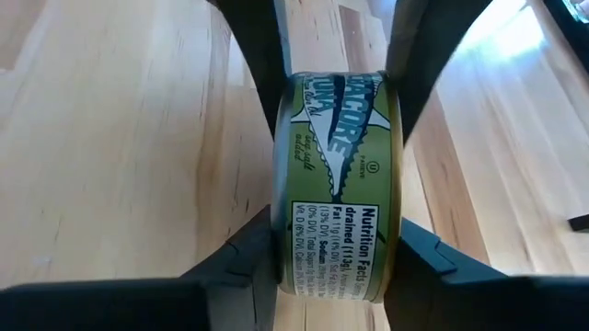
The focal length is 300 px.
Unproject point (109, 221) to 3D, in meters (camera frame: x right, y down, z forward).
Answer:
(-0.079, 0.023, 0.122)

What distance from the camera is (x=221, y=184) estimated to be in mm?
148

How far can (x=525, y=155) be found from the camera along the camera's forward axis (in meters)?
0.266

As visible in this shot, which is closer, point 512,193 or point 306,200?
point 306,200

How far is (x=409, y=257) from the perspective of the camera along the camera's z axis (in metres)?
0.072

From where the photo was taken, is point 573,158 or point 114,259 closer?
point 114,259

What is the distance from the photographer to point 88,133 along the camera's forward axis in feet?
0.439

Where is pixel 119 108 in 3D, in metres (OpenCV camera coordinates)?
(-0.088, -0.028, 0.144)

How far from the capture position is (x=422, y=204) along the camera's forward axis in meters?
0.193

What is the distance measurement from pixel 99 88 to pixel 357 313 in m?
0.167

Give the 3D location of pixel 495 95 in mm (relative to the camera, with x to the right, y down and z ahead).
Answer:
(193, -70, 294)

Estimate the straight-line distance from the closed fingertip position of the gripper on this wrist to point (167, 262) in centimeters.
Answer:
7.1

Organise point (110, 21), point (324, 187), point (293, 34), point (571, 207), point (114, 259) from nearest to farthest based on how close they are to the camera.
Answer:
point (324, 187) → point (114, 259) → point (110, 21) → point (293, 34) → point (571, 207)

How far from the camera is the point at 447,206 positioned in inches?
7.92

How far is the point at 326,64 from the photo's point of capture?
21.7 cm

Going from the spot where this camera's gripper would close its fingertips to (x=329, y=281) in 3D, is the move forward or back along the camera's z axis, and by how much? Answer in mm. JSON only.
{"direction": "back", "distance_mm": 24}

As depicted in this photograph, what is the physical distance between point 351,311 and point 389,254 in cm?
8.2

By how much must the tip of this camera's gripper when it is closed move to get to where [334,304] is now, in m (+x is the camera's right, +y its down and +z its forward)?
(0.006, 0.048, 0.034)

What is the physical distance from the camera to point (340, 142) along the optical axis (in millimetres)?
80

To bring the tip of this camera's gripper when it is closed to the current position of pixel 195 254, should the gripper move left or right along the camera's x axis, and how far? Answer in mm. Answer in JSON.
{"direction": "left", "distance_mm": 56}

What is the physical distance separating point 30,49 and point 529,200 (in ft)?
1.114

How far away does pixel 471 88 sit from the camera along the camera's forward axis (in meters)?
0.282

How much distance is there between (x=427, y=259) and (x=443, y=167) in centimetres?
17.0

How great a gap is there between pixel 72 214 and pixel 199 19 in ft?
0.446

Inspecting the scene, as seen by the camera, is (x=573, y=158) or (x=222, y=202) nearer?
(x=222, y=202)

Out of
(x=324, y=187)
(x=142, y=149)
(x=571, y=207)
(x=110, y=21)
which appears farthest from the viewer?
(x=571, y=207)

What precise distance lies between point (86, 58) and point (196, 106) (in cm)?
5.8
